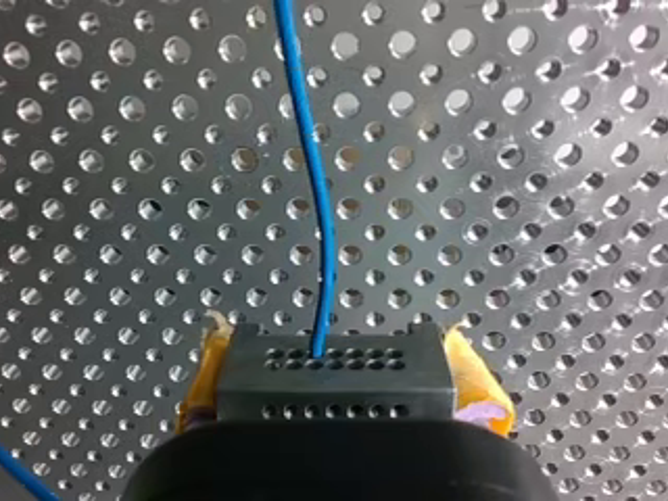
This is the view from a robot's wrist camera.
estimated 3D distance, the surface at 627,193 to the surface at 295,433:
19.8 cm.
range to the surface at 222,378:
11.0 cm.
the surface at 520,255 distance from the surface at 222,378:
17.1 cm.
measured depth of the surface at 295,433:
8.3 cm.
camera proximity the surface at 485,51 vs the surface at 163,422:
The surface at 485,51.
depth of the surface at 97,261:
26.5 cm.
camera-to-surface at 520,255 distance:
25.1 cm.
